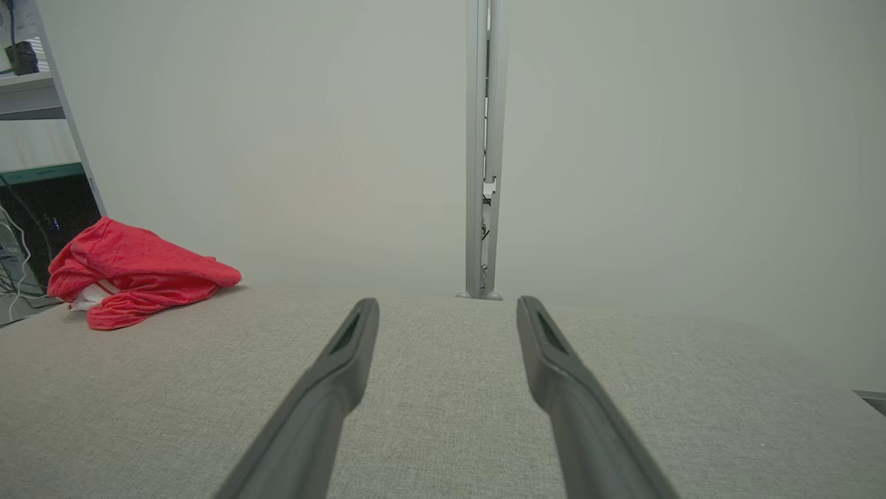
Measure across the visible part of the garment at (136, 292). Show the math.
Actual span ≈ 13.0 cm
Edge pixels: (122, 328), (160, 237)
Span in the image = √((160 - 122)² + (328 - 237)²) = 99 px
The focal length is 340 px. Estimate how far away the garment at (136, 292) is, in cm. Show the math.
Distance from the camera = focal length · actual span / span in the image = 340 · 13.0 / 99 = 44.6 cm
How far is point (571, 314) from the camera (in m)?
0.46
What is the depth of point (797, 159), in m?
0.58
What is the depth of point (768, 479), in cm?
22.4
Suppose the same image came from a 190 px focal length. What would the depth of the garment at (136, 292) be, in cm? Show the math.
Distance from the camera = focal length · actual span / span in the image = 190 · 13.0 / 99 = 24.9 cm
